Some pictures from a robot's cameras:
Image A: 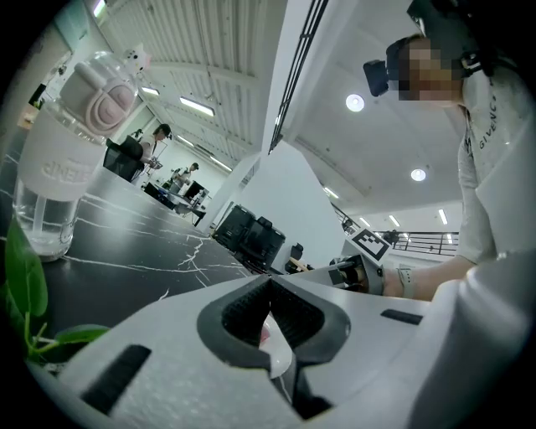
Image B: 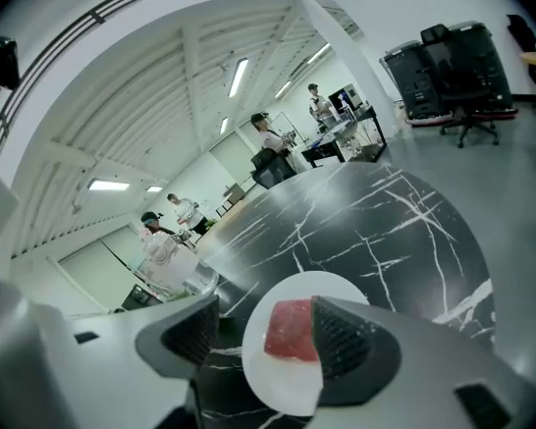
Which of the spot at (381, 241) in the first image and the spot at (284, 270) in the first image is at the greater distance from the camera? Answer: the spot at (284, 270) in the first image
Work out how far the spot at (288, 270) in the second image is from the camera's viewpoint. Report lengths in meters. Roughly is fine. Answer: about 0.2 meters
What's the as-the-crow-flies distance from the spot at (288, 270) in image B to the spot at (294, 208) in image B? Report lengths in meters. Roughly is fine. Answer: about 0.2 meters
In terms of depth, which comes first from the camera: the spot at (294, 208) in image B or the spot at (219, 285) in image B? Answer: the spot at (219, 285) in image B
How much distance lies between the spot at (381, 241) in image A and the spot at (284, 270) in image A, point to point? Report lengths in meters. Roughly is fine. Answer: about 3.2 meters
